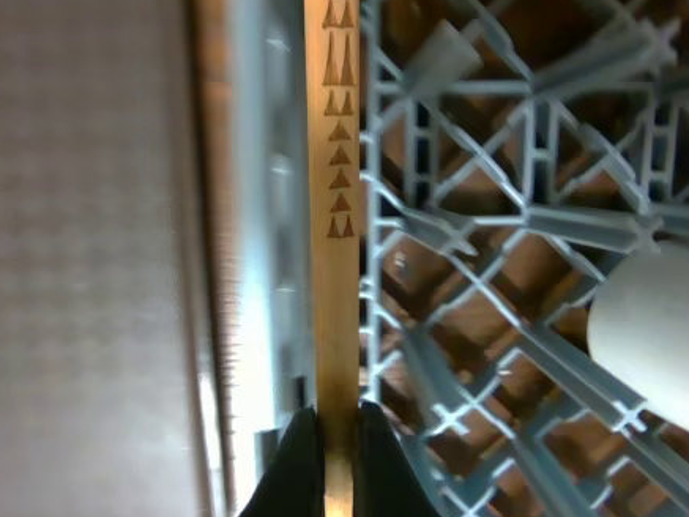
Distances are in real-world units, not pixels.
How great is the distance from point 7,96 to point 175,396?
15.6 cm

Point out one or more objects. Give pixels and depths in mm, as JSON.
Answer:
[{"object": "wooden chopstick", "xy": [333, 218], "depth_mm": 82}]

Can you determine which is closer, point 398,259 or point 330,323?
point 330,323

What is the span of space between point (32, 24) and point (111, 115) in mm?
51

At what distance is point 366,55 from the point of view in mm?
215

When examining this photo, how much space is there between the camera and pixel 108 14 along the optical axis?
21.7 centimetres

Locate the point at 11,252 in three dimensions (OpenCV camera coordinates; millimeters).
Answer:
(-154, -3, 231)

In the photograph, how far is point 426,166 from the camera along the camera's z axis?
0.722ft

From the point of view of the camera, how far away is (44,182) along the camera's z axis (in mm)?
227

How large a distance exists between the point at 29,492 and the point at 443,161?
0.847 feet

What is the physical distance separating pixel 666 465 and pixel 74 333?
273 mm

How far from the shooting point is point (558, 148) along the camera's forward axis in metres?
0.22

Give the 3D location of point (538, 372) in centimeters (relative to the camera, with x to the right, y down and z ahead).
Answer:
(9.2, 5.5, 24.7)

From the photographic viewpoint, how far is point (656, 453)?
0.23m

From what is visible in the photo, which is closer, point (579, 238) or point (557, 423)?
point (579, 238)

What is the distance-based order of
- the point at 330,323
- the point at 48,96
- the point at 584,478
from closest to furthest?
the point at 330,323 < the point at 48,96 < the point at 584,478

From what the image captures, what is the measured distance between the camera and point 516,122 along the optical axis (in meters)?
0.22

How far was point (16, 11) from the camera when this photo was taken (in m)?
0.22
